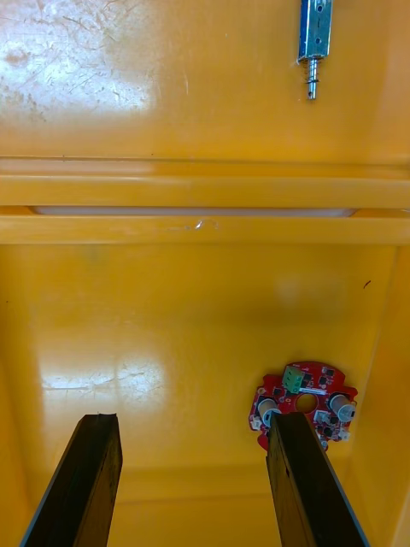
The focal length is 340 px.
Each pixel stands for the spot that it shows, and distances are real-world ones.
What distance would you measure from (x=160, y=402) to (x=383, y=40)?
0.30 metres

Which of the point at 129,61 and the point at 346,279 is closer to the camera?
the point at 129,61

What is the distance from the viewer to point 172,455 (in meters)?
0.30

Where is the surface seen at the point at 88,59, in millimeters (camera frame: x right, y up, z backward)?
(-64, 122, -197)

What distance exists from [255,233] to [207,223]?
0.084 ft

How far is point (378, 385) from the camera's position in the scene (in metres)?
0.27

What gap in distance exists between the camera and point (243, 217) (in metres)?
0.17

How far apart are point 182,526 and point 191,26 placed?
0.40 meters

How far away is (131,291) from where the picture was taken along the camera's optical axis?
24.5 centimetres

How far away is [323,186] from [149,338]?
16.5 centimetres

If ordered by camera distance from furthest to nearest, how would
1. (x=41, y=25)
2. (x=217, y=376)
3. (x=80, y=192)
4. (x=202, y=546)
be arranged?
(x=202, y=546) → (x=217, y=376) → (x=41, y=25) → (x=80, y=192)

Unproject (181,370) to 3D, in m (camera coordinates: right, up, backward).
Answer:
(-0.012, -0.085, -0.270)

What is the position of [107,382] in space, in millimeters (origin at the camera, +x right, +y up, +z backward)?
(-72, -94, -269)

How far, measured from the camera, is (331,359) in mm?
276

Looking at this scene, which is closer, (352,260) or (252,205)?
(252,205)

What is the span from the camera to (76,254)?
233 millimetres

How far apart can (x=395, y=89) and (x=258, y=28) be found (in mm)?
96

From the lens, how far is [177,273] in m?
0.24

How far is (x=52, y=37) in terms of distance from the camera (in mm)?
192

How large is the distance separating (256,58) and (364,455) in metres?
0.33

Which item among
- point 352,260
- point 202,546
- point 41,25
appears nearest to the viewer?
point 41,25

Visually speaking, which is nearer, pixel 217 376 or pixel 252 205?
pixel 252 205

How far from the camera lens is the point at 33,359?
0.26m
